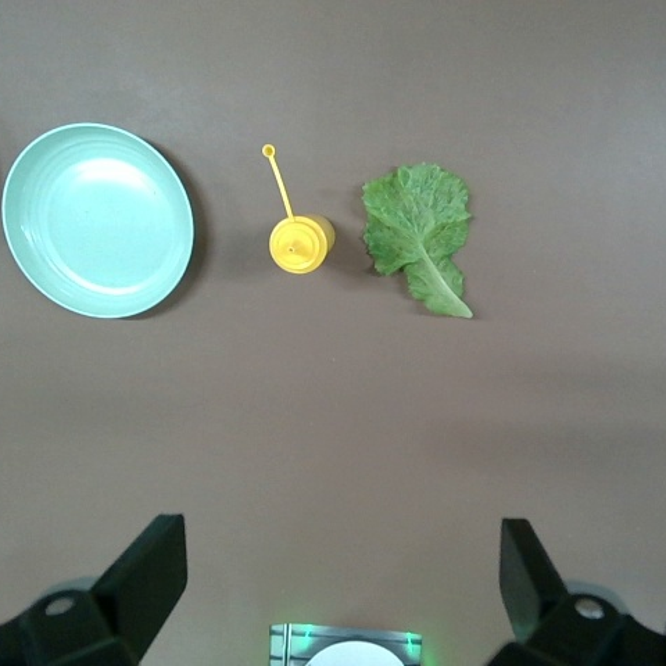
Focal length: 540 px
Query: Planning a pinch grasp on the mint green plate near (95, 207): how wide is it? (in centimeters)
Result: Roughly 19.6cm
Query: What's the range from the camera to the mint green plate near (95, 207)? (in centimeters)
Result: Roughly 57.1cm
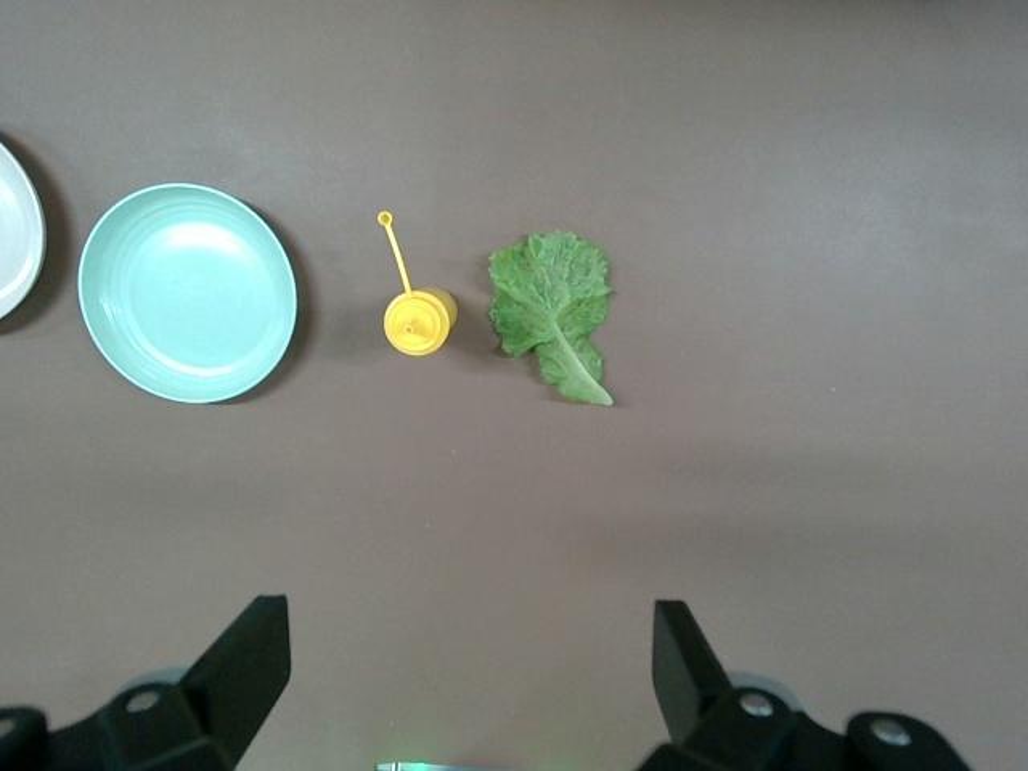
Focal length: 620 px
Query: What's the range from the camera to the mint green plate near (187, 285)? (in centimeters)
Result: Roughly 58.3cm
